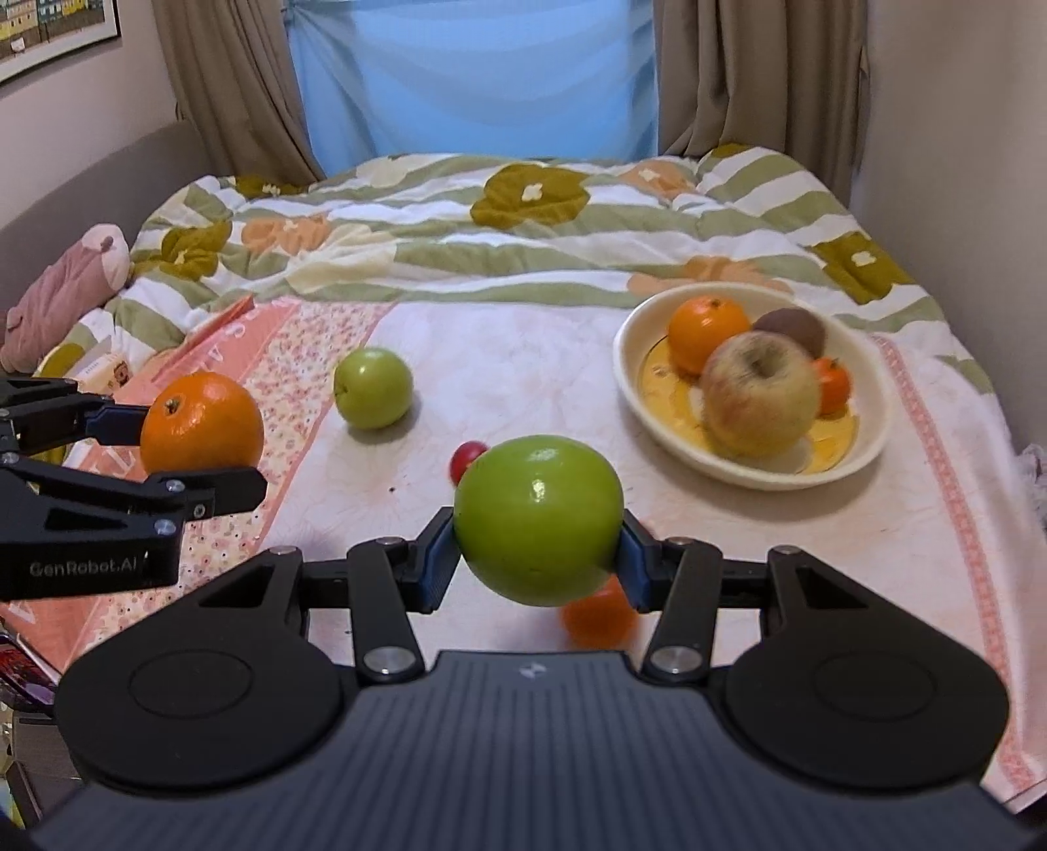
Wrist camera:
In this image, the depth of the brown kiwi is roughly 31.6 cm.
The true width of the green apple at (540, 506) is 4.4 cm.
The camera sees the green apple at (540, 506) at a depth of 11.5 cm.
